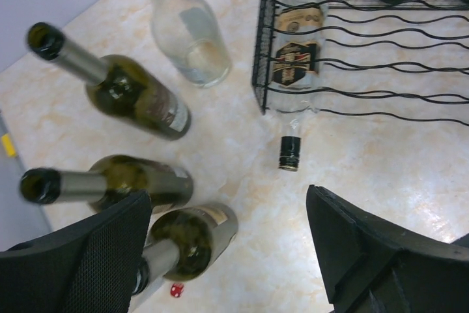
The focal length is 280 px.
In this wrist-cam shot, is the wine bottle seen at (126, 92) right of the fingers?
No
In this wrist-cam shot, is the black cap seen at (289, 154) right of the fingers?
Yes
In this wrist-cam shot, is the wine rack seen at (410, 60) right of the fingers?
Yes
What's the depth of the wine bottle seen at (126, 92) in this frame? I need it in m.
0.311
How far forward of the tool tip is the black cap seen at (289, 154), along the tool axis? I need it in m.
0.179
Along the tool's pointing axis, how far past the tip is the wine rack? I need it in m.
0.325
